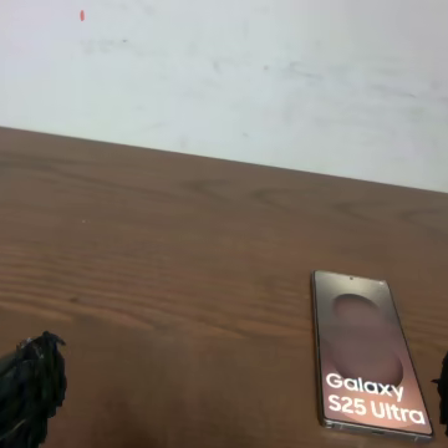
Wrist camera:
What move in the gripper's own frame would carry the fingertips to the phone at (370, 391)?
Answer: right 8.7 centimetres, down 16.9 centimetres, forward 14.2 centimetres
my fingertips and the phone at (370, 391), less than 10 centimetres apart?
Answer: no
